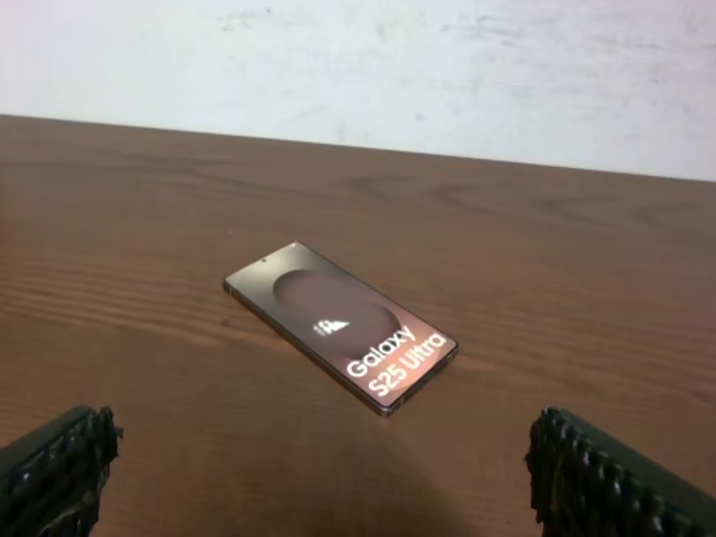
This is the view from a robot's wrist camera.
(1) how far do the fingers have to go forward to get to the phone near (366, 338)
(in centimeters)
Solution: Close to 20.3 cm.
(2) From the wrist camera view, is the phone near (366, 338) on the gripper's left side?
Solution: No
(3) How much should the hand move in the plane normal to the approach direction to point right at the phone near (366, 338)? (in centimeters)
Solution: It's 2.8 cm right and 12.0 cm down in the gripper's frame.
